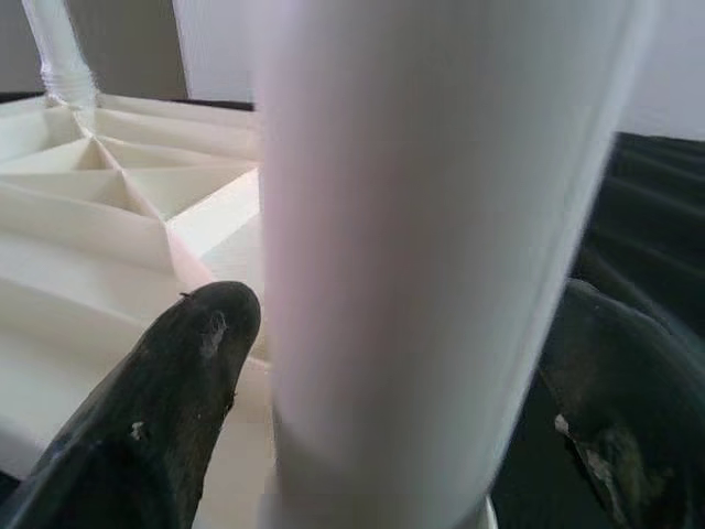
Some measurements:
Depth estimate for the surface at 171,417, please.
63 millimetres, roughly.
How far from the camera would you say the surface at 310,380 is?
The camera is 61 millimetres from the surface at 310,380.
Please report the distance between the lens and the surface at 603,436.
I'd estimate 68 millimetres.
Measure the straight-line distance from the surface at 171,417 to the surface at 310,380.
About 20 millimetres apart.
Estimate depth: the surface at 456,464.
That's 64 millimetres.
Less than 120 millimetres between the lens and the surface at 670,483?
yes
